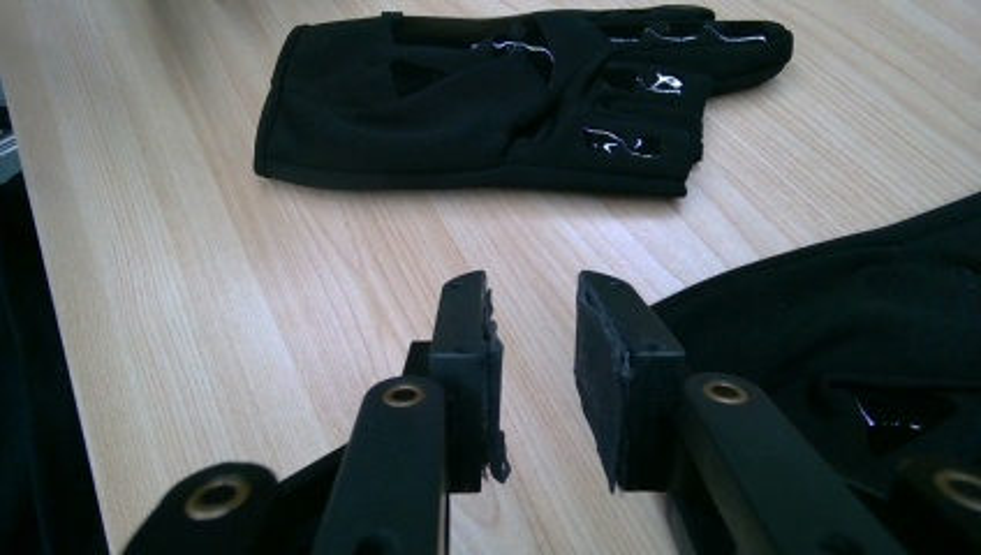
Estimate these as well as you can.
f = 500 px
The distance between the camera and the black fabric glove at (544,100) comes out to 8.0 inches.
